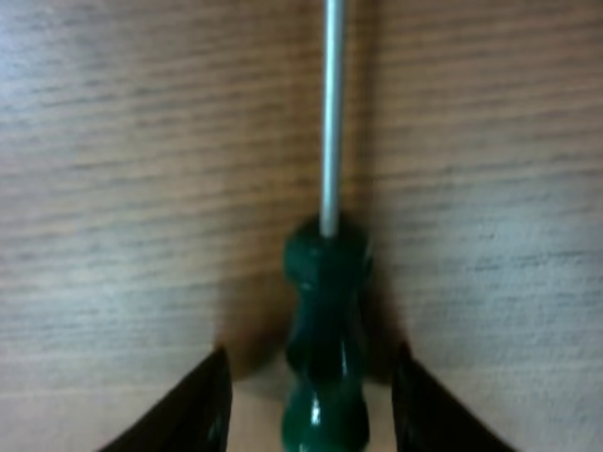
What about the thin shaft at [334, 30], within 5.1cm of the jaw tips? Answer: No.
